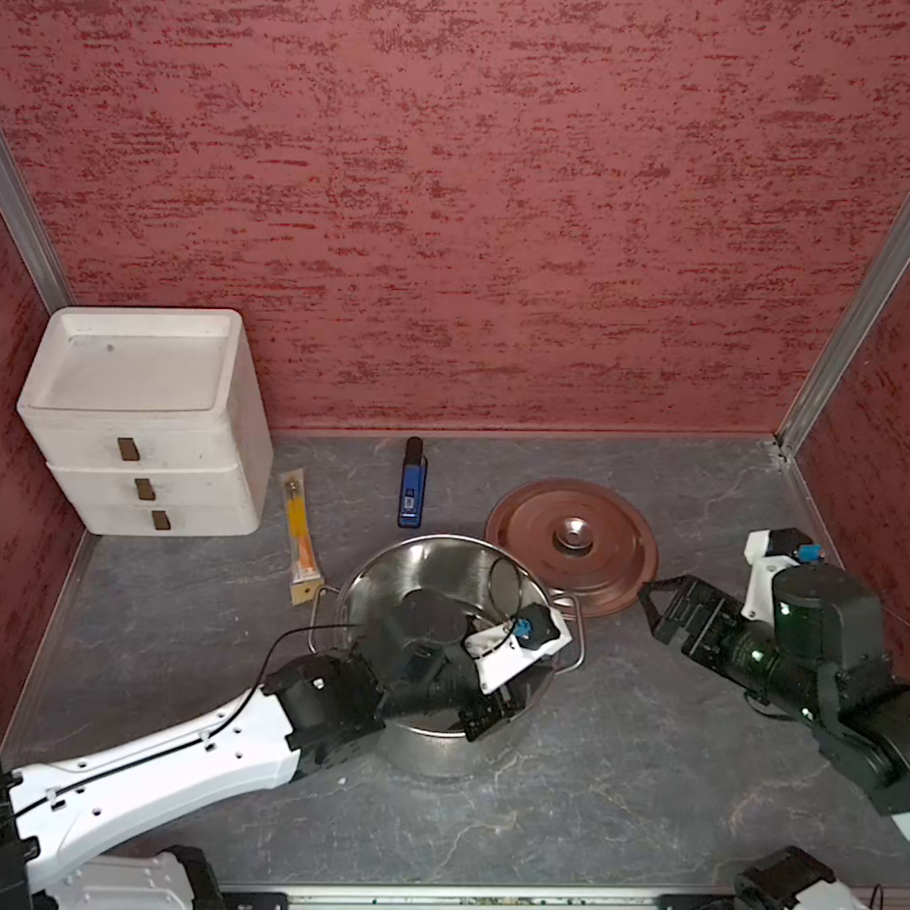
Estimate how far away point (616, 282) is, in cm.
103.2
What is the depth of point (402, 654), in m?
0.54
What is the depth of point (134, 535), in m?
1.08
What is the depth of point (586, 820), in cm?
83.0
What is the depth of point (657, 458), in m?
1.21
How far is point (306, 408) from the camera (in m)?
1.23
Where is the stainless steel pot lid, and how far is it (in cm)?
(590, 540), 106.8 cm
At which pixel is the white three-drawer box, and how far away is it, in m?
(146, 420), 0.914 m
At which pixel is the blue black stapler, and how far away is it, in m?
(415, 464), 1.133 m
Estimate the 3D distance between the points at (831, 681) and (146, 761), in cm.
47.7
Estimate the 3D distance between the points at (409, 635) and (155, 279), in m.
0.77
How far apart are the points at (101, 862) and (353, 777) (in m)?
0.35
